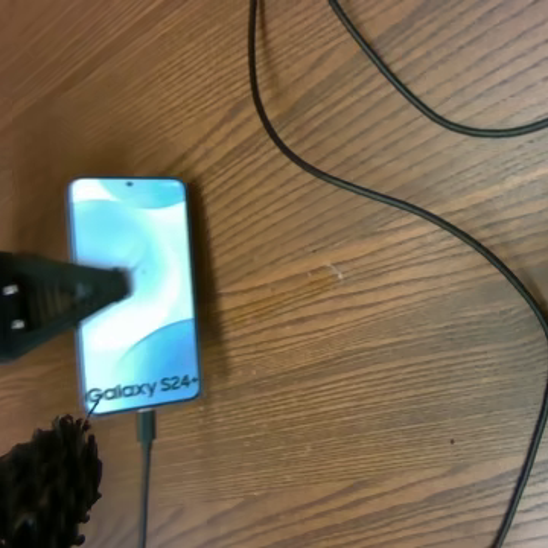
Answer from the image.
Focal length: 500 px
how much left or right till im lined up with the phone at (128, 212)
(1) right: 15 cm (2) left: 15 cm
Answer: 2
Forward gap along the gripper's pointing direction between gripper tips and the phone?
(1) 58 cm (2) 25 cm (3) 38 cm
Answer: 2
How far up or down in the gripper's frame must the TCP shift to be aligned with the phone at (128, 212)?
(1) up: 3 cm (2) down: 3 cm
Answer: 2
